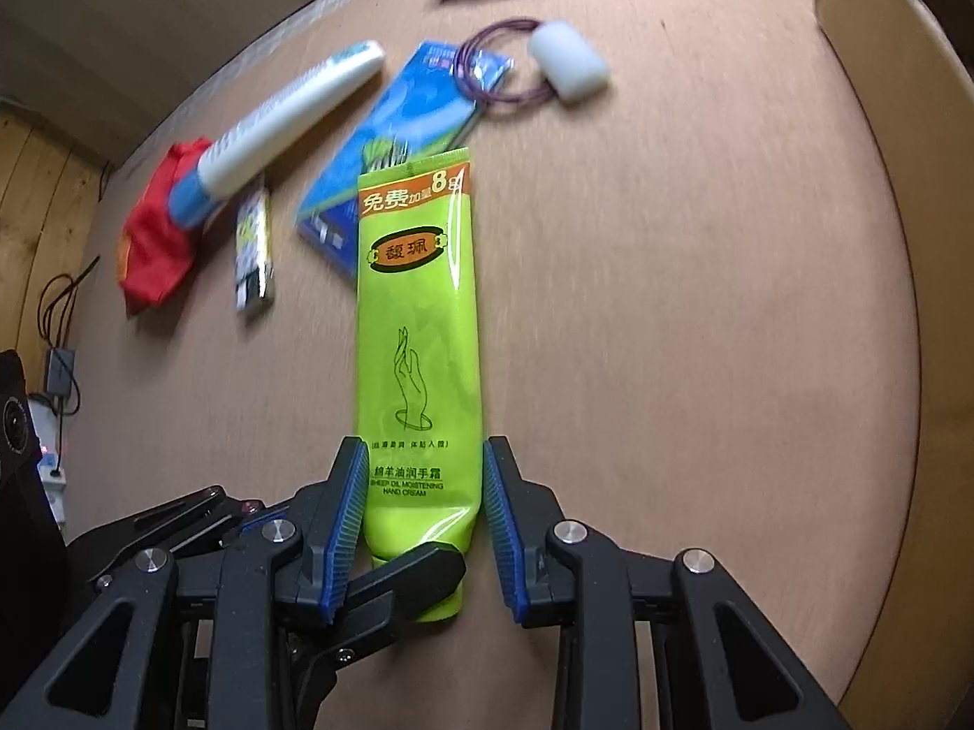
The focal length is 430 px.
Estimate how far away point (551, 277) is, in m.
0.13
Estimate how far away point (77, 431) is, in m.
0.40
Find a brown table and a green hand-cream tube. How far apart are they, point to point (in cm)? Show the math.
Brown table: at (701, 309), depth ≈ 10.1 cm
Green hand-cream tube: at (418, 344), depth ≈ 12.9 cm
Difference across the image ≈ 7.8 cm
Depth difference = 12.9 − 10.1 = 2.8 cm
Total distance = √(difference across the image² + depth difference²) = √(7.8² + 2.8²) = 8.3 cm
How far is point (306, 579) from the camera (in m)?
0.07
